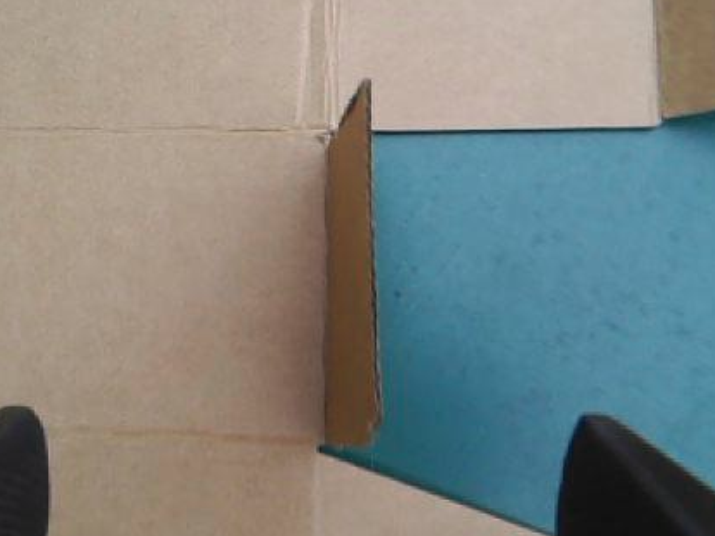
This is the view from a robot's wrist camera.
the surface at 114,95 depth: 28.8 cm
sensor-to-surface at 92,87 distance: 28.9 cm
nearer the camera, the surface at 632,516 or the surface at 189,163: The surface at 632,516
